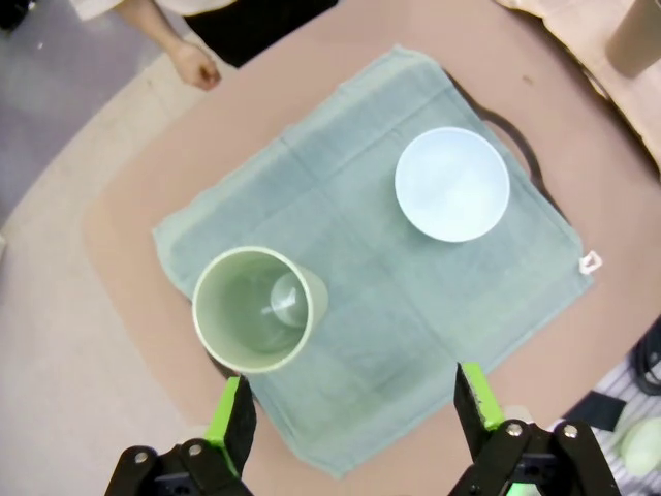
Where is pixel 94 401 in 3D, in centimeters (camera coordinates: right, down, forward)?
(-103.5, 64.2, 133.0)

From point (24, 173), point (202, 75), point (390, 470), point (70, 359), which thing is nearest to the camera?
point (390, 470)

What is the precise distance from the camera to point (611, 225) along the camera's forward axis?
0.371m

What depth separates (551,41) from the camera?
39.2 cm

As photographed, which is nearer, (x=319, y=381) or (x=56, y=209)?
(x=319, y=381)

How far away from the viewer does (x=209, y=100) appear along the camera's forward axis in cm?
44.0

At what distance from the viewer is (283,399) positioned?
1.291 feet

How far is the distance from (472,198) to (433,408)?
9.09 inches

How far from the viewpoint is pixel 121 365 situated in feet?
4.345

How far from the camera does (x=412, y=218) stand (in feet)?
1.122

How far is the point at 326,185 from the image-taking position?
15.89 inches

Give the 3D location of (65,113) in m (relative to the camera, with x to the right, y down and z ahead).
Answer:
(-1.351, -0.721, 1.478)

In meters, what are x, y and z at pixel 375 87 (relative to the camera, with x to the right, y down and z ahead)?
(0.050, -0.188, 0.392)

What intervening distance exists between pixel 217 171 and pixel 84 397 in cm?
151.5

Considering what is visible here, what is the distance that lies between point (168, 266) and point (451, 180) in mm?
319

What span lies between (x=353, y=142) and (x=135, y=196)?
0.287m

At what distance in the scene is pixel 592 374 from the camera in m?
0.364

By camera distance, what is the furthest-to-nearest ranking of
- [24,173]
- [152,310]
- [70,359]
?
[24,173]
[70,359]
[152,310]

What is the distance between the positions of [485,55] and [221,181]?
36.7cm

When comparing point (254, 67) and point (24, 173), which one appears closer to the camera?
point (254, 67)

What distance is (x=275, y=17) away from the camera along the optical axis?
0.569m

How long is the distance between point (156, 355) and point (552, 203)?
50.0cm

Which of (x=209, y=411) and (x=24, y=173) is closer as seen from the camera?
(x=209, y=411)
